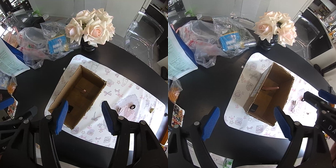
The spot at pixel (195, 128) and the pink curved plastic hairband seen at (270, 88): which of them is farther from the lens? pink curved plastic hairband seen at (270, 88)
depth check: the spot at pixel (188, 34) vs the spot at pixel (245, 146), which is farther spot at pixel (245, 146)
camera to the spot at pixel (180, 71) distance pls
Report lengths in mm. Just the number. 257
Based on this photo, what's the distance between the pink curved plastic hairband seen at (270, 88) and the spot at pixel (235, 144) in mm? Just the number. 330
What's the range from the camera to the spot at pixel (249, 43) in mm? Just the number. 379
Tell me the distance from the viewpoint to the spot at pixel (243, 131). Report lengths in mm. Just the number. 330
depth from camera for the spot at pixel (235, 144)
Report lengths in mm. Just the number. 308
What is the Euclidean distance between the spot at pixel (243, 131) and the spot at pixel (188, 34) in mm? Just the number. 548
